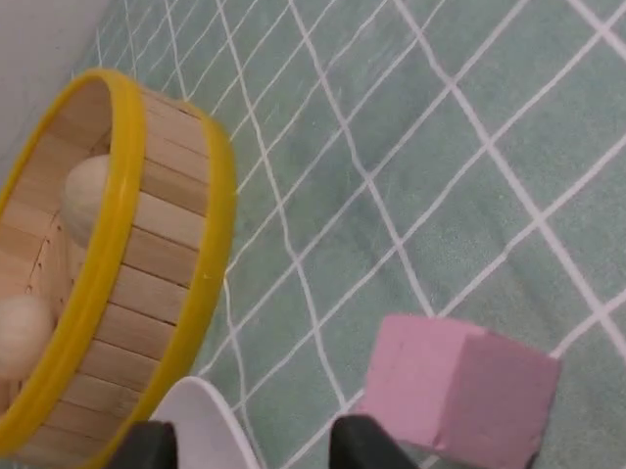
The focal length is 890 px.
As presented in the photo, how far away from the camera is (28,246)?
0.529m

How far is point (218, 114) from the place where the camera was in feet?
1.688

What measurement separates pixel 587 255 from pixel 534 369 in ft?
0.153

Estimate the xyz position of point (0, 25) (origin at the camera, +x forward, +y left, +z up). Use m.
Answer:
(0.693, 0.250, 0.169)

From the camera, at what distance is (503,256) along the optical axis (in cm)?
30.6

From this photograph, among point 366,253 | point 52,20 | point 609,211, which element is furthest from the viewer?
point 52,20

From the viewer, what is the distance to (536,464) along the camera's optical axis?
26.4 centimetres

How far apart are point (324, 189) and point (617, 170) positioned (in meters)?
0.149

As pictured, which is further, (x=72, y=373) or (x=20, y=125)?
(x=20, y=125)

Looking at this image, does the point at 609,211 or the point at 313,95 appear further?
the point at 313,95

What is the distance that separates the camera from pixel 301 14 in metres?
0.475

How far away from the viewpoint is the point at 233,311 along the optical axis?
1.377 ft

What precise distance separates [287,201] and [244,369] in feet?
0.275

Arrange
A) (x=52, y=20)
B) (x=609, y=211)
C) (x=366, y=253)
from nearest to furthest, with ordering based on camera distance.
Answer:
(x=609, y=211) < (x=366, y=253) < (x=52, y=20)

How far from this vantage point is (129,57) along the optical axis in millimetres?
667

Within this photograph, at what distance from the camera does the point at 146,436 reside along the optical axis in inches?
4.13

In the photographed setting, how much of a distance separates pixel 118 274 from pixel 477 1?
184 mm

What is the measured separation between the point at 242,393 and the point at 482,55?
17.4cm

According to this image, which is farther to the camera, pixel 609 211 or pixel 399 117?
pixel 399 117

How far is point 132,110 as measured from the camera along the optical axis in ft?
1.368

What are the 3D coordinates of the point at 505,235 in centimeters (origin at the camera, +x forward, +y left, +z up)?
(31.0, -6.3, 0.0)

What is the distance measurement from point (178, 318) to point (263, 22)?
0.194m

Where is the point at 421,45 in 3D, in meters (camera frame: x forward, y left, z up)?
(0.384, -0.045, 0.079)
